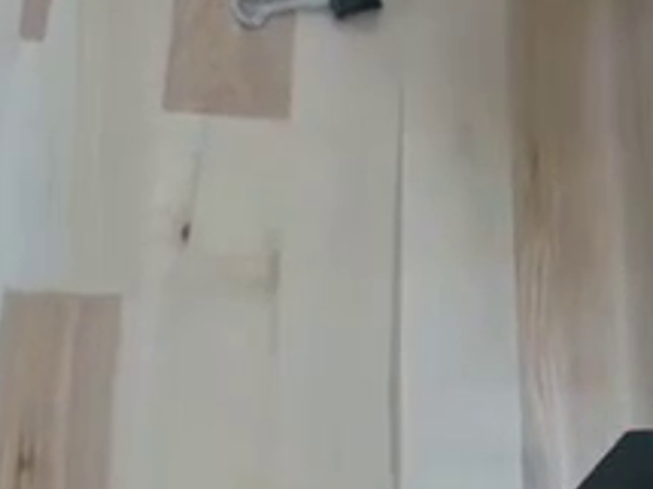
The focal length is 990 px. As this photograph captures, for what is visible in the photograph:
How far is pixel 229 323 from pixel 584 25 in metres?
0.200

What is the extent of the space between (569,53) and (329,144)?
0.113m

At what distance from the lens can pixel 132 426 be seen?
0.352m

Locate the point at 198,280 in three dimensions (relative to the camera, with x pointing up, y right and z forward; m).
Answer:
(-0.013, -0.043, 0.374)

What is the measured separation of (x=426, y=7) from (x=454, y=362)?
157 mm

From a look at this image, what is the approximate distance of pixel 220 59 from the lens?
411mm

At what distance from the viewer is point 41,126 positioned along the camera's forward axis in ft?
1.299

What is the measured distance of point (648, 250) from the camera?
0.383m

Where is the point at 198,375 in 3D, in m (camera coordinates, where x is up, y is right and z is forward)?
(-0.045, -0.041, 0.360)

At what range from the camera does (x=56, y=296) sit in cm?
37.0

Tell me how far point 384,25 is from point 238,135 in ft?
0.257

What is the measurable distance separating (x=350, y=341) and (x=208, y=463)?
6.4 cm

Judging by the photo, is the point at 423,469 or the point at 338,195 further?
the point at 338,195

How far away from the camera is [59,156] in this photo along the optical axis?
39.1cm

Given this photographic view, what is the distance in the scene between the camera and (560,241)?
0.384 meters

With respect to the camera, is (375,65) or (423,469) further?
(375,65)

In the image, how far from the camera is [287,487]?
1.130 feet

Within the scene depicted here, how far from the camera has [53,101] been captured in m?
0.400

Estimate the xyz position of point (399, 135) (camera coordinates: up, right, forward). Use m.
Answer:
(0.043, 0.030, 0.400)

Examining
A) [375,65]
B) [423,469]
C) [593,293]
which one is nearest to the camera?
[423,469]

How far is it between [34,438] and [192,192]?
101 millimetres

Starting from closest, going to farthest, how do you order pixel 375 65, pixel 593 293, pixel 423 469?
pixel 423 469, pixel 593 293, pixel 375 65

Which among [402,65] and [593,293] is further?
[402,65]
